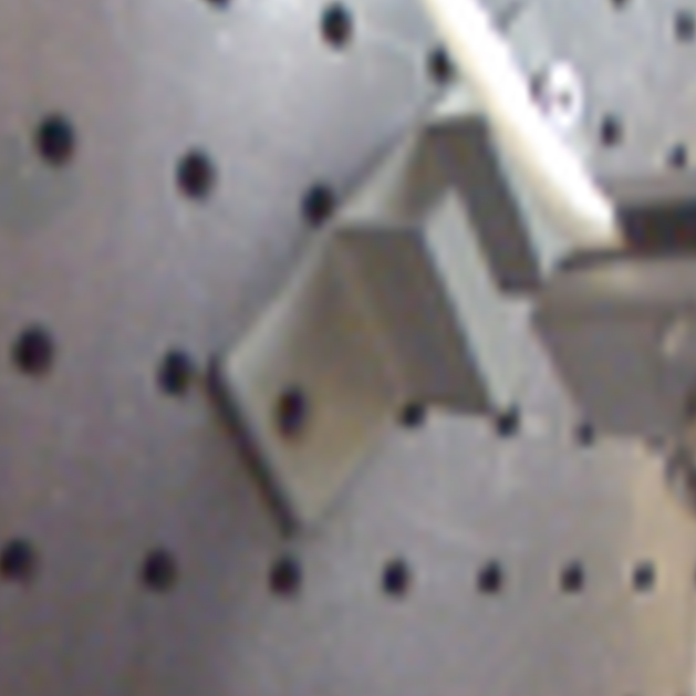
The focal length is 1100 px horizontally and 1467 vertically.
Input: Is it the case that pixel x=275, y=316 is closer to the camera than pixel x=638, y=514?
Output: yes
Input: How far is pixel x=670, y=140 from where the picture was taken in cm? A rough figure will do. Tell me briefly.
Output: Close to 25 centimetres.
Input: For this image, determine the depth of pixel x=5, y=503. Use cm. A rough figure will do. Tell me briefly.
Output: 16 centimetres or so.
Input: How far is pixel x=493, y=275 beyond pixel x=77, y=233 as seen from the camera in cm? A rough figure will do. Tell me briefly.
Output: Something like 4 centimetres.
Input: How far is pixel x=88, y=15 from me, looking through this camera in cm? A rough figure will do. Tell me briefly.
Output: It's about 17 centimetres away.
